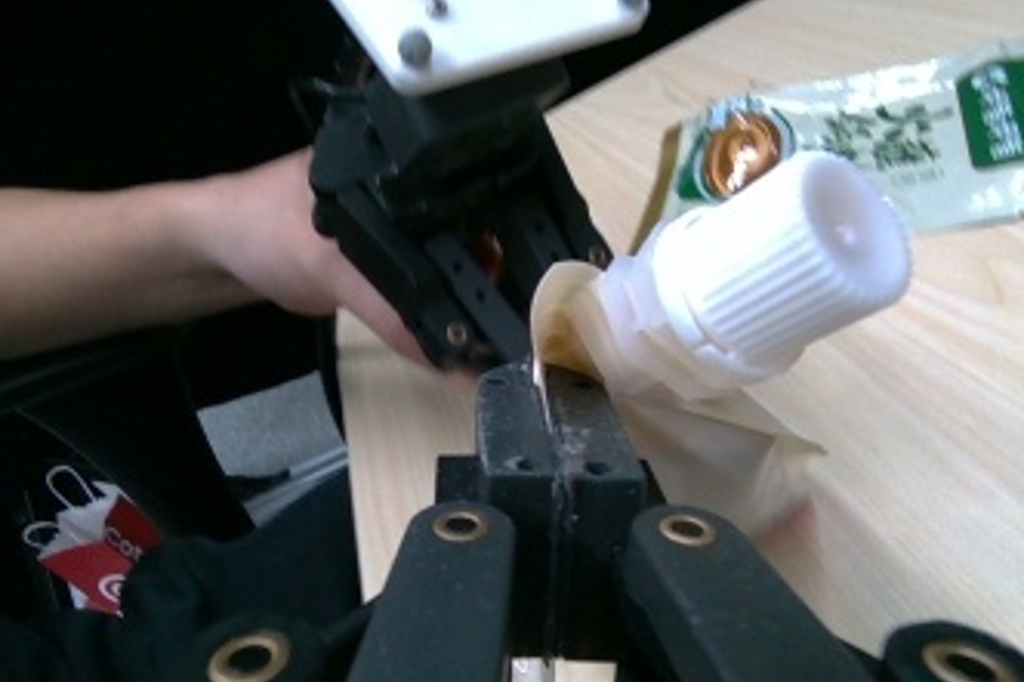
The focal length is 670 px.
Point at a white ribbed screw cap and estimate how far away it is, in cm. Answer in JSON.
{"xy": [784, 266], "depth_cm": 8.0}
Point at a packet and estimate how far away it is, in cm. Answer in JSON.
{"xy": [979, 128], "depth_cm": 27.0}
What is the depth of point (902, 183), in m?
0.271
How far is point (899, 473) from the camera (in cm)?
18.9
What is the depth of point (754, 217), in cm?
8.2
